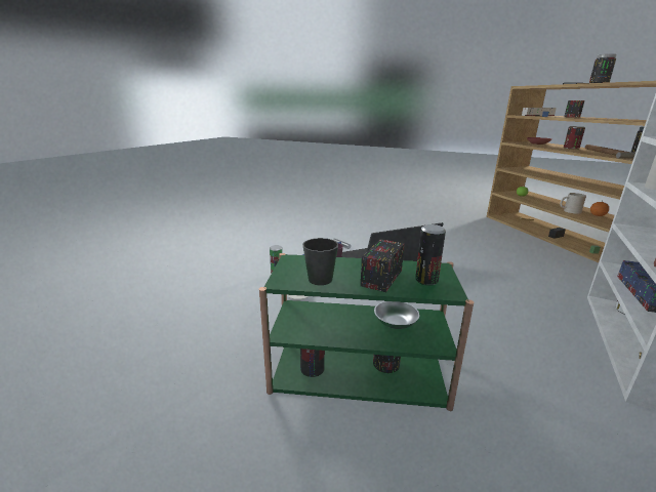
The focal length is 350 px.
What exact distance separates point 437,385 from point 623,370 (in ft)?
1.76

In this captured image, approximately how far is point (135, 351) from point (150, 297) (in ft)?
1.06

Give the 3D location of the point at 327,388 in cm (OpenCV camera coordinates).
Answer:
(-0.1, 36.9, 90.7)

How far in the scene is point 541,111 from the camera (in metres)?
2.00

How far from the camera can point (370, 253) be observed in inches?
31.34

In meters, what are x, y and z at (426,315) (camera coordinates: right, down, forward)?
(0.271, 0.189, 0.964)

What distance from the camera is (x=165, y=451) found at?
0.76 m

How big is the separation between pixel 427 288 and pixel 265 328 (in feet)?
1.27

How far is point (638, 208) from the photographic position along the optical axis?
119.3 cm

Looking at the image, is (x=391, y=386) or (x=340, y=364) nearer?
(x=391, y=386)

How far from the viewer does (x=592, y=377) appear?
0.97m

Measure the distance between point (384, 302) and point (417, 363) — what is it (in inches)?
8.12

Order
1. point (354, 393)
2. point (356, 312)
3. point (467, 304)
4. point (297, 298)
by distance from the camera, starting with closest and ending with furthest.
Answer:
point (467, 304) < point (354, 393) < point (356, 312) < point (297, 298)

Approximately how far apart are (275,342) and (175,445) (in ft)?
0.98

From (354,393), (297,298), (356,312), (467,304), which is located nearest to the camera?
(467,304)

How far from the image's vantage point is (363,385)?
0.92m

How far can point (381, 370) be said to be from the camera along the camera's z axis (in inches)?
37.72

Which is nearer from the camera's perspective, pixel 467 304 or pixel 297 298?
pixel 467 304

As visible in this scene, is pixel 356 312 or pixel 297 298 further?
pixel 297 298

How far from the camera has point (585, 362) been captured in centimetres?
102.8

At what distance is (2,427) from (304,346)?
711 millimetres

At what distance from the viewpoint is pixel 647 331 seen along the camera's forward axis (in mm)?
896

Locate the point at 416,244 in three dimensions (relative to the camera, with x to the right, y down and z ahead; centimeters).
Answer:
(38.6, -0.7, 153.4)
